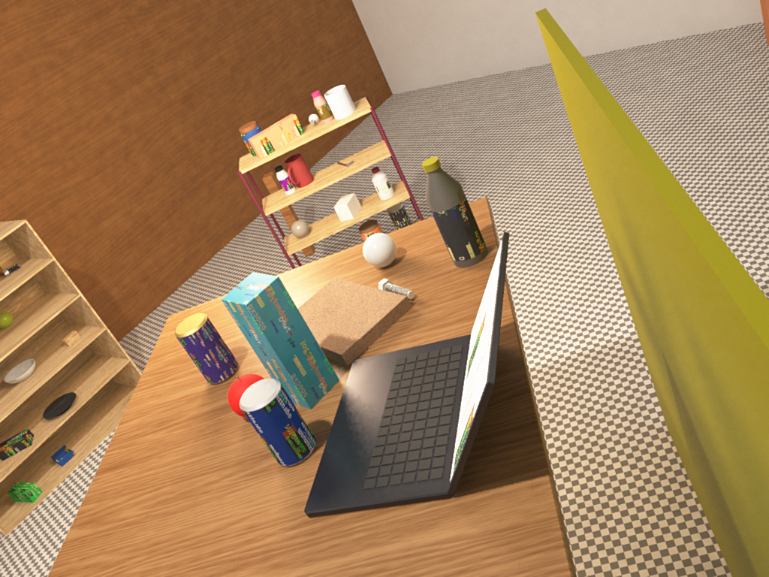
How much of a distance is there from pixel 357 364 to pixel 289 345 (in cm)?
12.9

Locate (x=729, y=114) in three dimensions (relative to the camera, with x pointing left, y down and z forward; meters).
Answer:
(-1.395, -0.703, 3.072)

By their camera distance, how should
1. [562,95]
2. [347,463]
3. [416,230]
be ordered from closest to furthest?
1. [347,463]
2. [562,95]
3. [416,230]

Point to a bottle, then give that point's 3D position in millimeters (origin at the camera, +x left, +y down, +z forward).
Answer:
[453, 215], at (-121, -126, 1319)

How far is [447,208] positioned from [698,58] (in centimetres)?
288.1

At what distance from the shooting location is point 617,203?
114.7cm

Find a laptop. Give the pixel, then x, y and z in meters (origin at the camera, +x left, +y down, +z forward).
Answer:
[411, 417], at (-0.039, 0.182, 1.076)

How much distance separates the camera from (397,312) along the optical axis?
4.334 ft

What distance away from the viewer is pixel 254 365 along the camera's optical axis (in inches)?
55.24

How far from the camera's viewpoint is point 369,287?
141.0cm

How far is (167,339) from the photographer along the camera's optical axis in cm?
164.5

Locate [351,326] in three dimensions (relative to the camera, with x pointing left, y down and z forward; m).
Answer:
(0.057, 0.066, 1.321)

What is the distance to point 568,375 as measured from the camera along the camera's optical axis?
2.215 m

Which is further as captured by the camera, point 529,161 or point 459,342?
point 529,161

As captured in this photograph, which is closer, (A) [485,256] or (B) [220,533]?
(B) [220,533]

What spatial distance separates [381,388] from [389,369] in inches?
1.74

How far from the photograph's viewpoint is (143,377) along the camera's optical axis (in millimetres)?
1549

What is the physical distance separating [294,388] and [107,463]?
399mm

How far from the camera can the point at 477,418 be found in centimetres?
85.1
